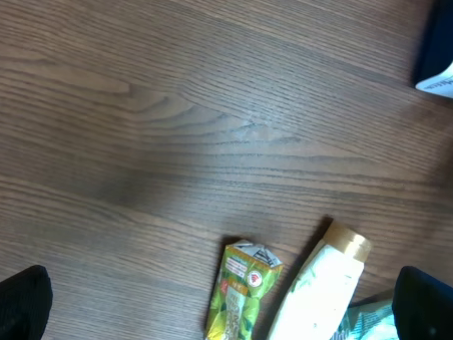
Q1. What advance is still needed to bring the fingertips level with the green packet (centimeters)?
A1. In the gripper's forward direction, the gap from the tips to the green packet measures 16.8 centimeters.

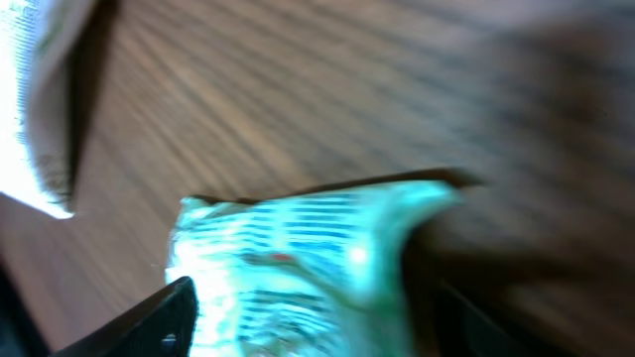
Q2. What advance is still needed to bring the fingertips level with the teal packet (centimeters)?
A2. In the gripper's forward direction, the gap from the tips to the teal packet measures 1.0 centimeters.

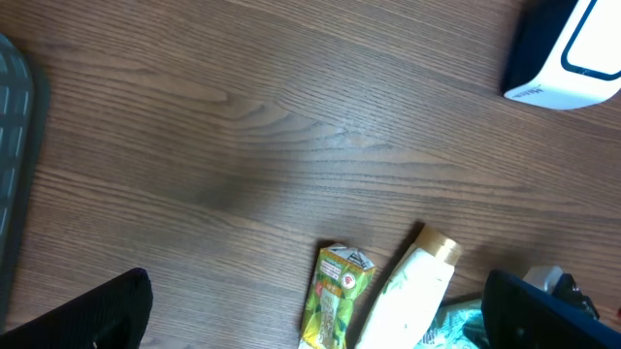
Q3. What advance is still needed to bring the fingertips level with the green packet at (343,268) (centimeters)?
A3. In the gripper's forward direction, the gap from the tips to the green packet at (343,268) measures 17.2 centimeters.

